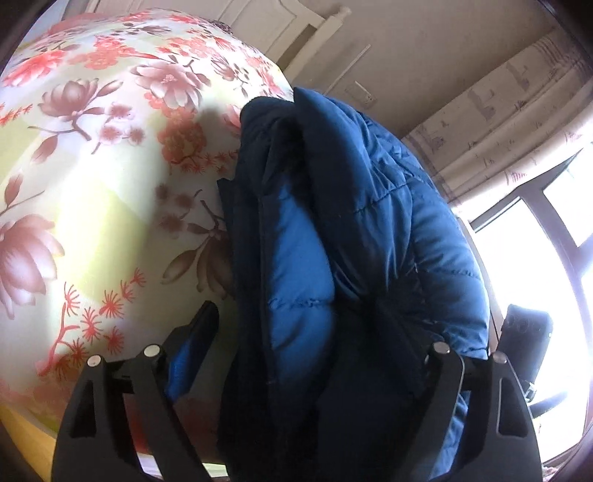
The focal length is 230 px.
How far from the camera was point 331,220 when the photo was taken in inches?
4.58

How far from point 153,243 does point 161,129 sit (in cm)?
8.7

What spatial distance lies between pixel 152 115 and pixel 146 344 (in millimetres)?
153

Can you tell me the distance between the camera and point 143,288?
0.100 m

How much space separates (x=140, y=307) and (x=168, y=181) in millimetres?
86

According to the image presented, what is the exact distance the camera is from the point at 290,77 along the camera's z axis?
936 millimetres

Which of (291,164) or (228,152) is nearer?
(291,164)

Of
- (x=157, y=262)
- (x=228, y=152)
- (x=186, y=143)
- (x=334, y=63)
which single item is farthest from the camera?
(x=334, y=63)

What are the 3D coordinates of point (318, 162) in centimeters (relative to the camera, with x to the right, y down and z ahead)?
(1.2, -4.3, 11.8)

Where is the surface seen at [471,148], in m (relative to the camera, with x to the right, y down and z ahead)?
(0.780, -0.422, 0.723)

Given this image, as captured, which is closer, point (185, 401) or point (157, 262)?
point (185, 401)

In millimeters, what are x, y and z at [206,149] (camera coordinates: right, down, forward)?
(-78, -83, 179)

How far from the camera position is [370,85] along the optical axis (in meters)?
0.976

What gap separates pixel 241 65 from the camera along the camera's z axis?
0.911 ft

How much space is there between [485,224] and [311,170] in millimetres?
1352

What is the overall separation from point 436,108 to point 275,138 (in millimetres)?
1446

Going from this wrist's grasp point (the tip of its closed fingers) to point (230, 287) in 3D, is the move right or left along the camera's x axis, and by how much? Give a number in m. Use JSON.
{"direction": "left", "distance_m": 0.041}

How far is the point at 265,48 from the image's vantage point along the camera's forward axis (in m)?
0.810

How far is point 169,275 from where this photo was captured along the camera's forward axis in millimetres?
115

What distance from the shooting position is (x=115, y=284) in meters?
0.089

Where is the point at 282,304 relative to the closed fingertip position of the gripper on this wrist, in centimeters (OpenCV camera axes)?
(-0.5, -1.2, -4.5)

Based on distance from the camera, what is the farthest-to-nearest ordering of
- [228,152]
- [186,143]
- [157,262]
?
[228,152]
[186,143]
[157,262]

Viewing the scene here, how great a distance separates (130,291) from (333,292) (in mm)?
103

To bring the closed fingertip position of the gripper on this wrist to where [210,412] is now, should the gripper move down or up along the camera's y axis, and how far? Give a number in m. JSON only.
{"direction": "down", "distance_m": 0.056}

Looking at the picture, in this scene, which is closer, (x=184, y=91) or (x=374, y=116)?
(x=184, y=91)

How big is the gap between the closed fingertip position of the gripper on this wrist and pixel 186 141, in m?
0.148

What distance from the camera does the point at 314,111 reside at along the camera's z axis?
11.5 centimetres
